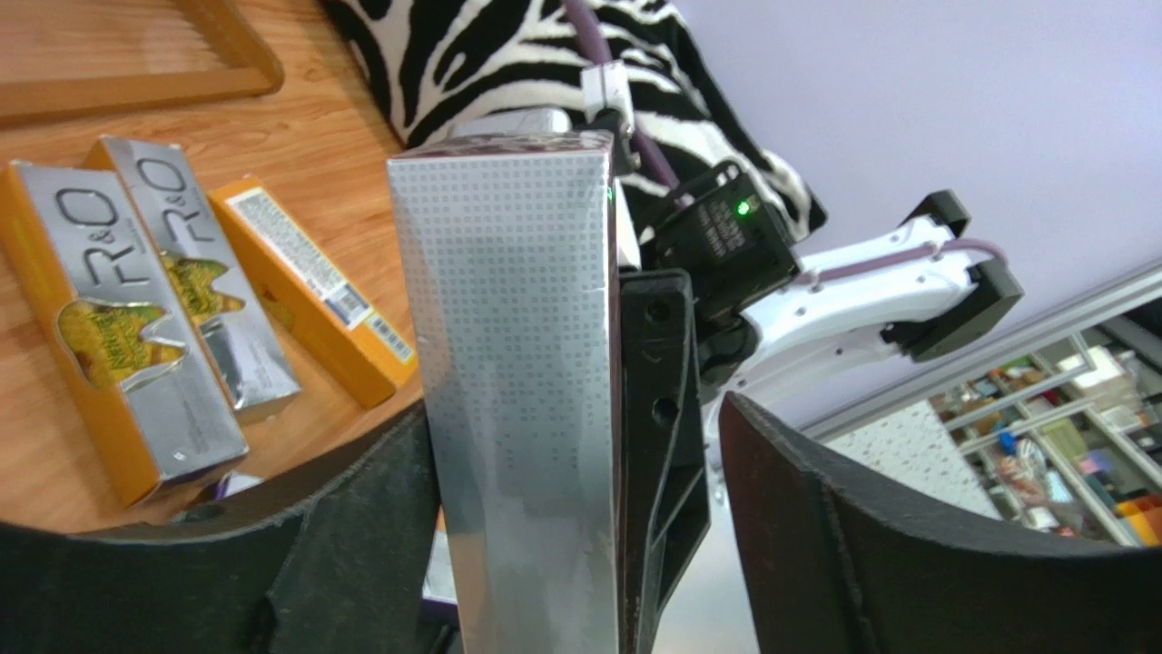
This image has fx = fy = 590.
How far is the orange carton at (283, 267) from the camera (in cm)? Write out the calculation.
Actual size ≈ 18.1 cm
Edges: (214, 192), (397, 389)
Size in pixels = √((397 - 214)² + (389 - 192)²) = 269 px
Depth = focal length · actual size / size in pixels = 590 · 18.1 / 269 = 39.7 cm
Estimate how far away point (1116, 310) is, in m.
0.71
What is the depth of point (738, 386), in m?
0.52
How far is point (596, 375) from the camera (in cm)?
11.2
